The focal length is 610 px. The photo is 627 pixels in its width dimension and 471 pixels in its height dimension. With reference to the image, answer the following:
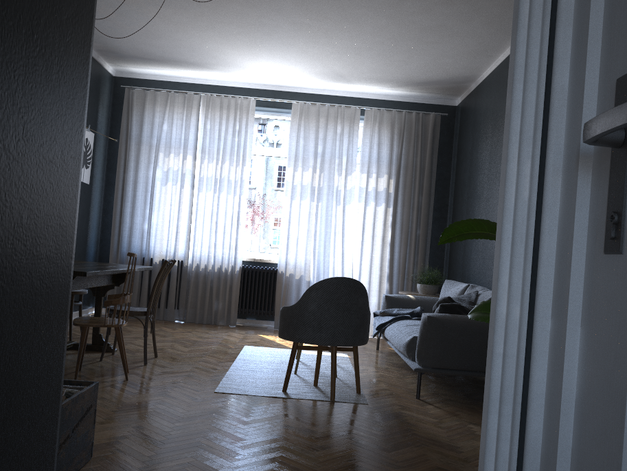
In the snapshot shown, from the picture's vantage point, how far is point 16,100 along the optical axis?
1.54m

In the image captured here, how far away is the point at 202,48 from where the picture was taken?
6432 millimetres

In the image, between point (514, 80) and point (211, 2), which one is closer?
point (514, 80)

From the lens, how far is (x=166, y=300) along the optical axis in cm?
738

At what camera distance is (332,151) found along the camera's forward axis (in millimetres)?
7407

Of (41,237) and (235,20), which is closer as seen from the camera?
(41,237)

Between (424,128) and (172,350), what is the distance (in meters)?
4.09

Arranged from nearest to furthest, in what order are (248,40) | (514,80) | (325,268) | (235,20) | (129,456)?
(514,80) < (129,456) < (235,20) < (248,40) < (325,268)

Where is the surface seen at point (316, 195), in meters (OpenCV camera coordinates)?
(0.04, -0.48, 7.38)

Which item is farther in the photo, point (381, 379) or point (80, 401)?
point (381, 379)

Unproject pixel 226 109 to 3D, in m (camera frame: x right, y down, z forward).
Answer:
(-1.06, -1.53, 7.45)

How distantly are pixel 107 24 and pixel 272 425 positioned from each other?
444 cm

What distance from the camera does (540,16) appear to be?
0.86 m

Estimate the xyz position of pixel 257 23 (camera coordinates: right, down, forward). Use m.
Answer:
(-0.51, -1.93, 5.60)

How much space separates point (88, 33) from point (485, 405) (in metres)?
1.73

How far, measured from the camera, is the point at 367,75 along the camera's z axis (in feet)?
22.6

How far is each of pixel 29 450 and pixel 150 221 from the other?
577cm

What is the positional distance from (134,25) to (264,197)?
268cm

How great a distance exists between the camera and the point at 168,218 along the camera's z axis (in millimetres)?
7432

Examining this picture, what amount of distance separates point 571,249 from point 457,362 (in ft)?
11.6

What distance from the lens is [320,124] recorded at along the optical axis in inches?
294

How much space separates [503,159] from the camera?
0.89 meters

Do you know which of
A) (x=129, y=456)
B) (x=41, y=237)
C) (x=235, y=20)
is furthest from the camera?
(x=235, y=20)
